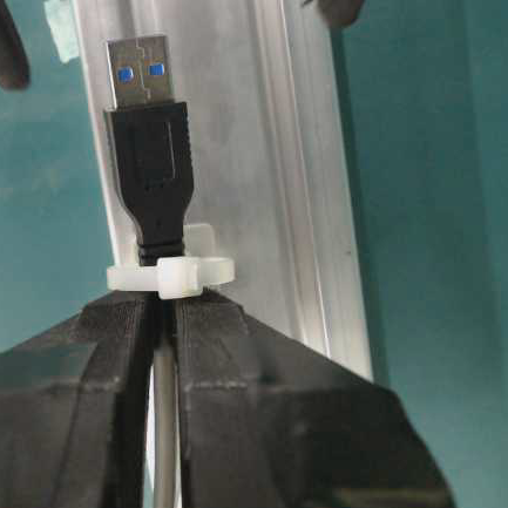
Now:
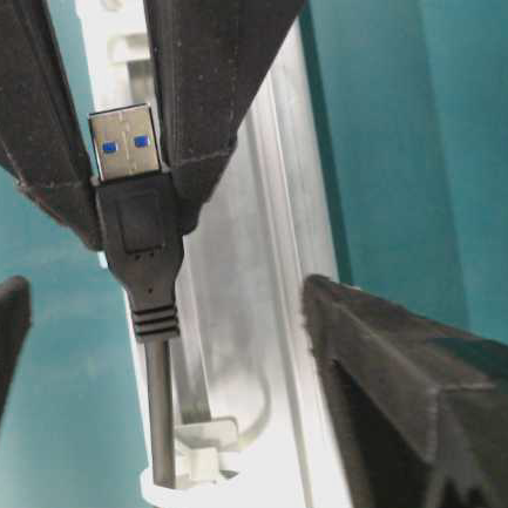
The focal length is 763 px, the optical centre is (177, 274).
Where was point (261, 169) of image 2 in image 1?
out of view
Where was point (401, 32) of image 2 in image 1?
out of view
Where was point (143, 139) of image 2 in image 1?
moved
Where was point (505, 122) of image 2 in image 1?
out of view
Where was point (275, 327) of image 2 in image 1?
[260, 123]
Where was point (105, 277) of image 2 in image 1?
[67, 76]
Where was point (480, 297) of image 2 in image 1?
[490, 104]
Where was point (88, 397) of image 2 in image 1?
[50, 212]
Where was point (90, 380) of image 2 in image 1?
[52, 194]
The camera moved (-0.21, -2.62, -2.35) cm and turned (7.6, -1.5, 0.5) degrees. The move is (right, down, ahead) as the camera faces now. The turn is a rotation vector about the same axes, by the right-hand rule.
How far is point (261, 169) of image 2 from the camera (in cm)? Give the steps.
Same point in image 1: out of view, so can't triangulate
Depth by eye ≈ 20.8 cm
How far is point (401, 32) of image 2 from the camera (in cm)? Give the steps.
Same point in image 1: out of view, so can't triangulate
Depth by eye ≈ 23.3 cm
